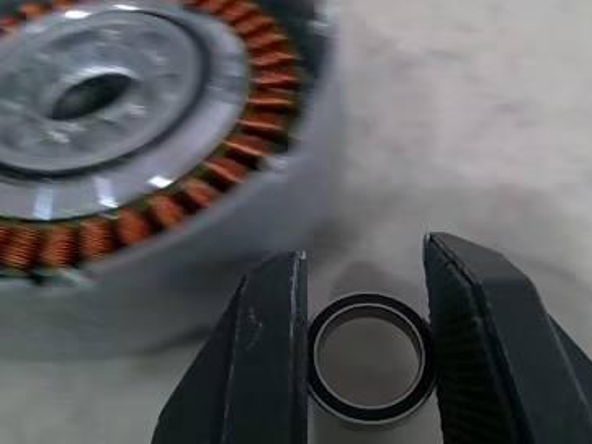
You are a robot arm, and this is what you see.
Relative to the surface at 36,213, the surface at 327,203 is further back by 2.0 centimetres.
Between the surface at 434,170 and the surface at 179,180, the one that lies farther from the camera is the surface at 434,170.
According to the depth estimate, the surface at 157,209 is 10.0 centimetres from the camera.
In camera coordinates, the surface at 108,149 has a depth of 10.7 centimetres.
